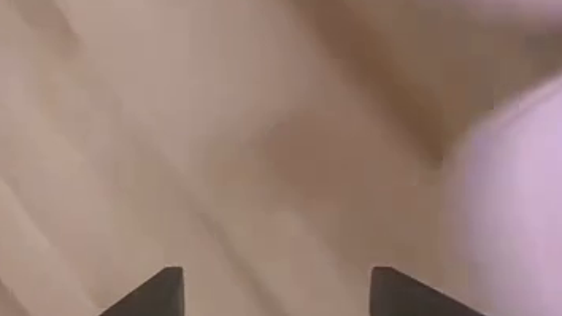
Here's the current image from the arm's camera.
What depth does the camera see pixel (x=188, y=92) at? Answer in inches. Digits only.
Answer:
11.8
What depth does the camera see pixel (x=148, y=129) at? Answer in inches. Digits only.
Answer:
11.8
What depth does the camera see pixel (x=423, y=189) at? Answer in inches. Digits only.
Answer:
12.0
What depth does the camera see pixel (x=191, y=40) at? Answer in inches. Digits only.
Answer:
11.7
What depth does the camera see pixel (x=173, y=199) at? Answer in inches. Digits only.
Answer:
11.9
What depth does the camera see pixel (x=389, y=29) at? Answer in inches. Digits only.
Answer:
11.8
